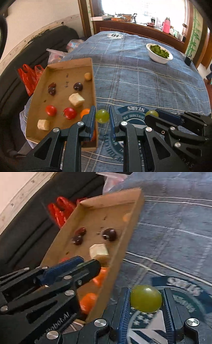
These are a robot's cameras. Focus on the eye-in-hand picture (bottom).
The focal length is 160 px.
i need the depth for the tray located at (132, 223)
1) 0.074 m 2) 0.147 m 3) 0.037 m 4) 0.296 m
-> 4) 0.296 m
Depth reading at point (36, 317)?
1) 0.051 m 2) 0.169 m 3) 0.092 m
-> 3) 0.092 m
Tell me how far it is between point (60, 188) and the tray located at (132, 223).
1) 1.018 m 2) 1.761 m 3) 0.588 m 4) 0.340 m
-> 1) 1.018 m
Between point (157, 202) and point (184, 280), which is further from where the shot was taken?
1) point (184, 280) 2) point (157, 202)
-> 2) point (157, 202)
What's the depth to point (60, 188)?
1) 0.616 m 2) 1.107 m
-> 2) 1.107 m
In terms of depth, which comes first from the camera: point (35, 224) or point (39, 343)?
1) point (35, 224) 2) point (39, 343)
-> 2) point (39, 343)
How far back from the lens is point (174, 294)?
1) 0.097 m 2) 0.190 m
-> 2) 0.190 m
